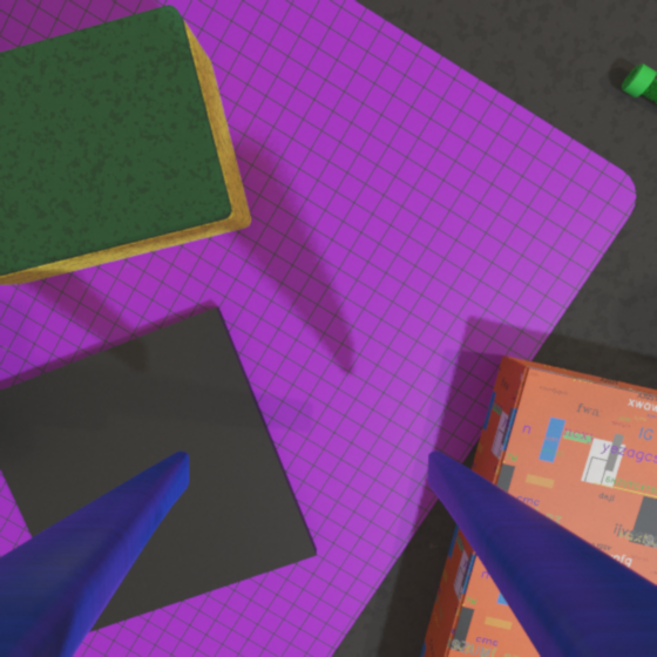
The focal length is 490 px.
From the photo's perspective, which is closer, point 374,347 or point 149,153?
point 149,153

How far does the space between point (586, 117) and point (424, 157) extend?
0.06 metres

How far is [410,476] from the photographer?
0.20 meters

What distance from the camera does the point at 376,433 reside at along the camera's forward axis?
0.20 metres

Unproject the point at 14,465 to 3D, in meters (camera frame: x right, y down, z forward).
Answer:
(-0.126, 0.055, 0.197)

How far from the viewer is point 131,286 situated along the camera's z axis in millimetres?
192

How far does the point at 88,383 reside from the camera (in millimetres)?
192

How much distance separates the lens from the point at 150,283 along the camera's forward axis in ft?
0.63

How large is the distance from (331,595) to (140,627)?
0.08 metres

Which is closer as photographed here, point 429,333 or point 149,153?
point 149,153

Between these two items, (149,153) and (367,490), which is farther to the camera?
(367,490)

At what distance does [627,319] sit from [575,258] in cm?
3.1

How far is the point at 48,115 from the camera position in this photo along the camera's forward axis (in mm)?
148

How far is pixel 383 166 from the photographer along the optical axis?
0.601 ft

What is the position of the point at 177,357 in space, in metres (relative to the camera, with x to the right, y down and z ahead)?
(-0.058, 0.011, 0.190)

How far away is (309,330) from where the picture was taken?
0.628ft

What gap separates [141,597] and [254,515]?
60 mm
